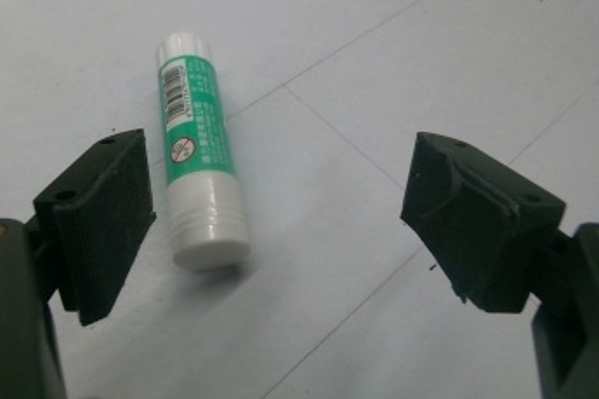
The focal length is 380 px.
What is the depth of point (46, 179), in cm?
15.1
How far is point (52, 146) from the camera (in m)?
0.159
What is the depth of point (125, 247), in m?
0.092
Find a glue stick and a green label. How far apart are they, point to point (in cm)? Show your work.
Glue stick: pixel (209, 229), depth ~ 11.4 cm
Green label: pixel (195, 143), depth ~ 12.9 cm
Difference across the image ~ 2.9 cm
Depth difference = 12.9 - 11.4 = 1.5 cm
Total distance = sqrt(difference across the image**2 + depth difference**2) = sqrt(2.9**2 + 1.5**2) = 3.3 cm
